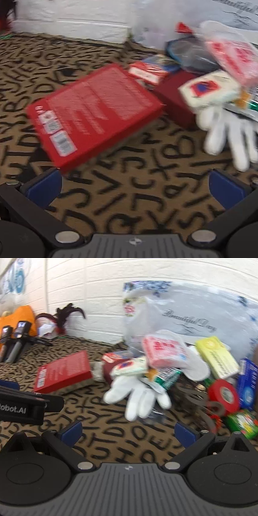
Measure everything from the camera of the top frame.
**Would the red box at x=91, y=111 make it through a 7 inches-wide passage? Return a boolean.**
True

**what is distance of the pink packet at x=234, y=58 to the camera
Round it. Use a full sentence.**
From the viewpoint of this photo, the pink packet at x=234, y=58 is 12 inches away.

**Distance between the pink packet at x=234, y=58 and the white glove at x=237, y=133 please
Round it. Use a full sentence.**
The segment joining the pink packet at x=234, y=58 and the white glove at x=237, y=133 has a length of 4 inches.

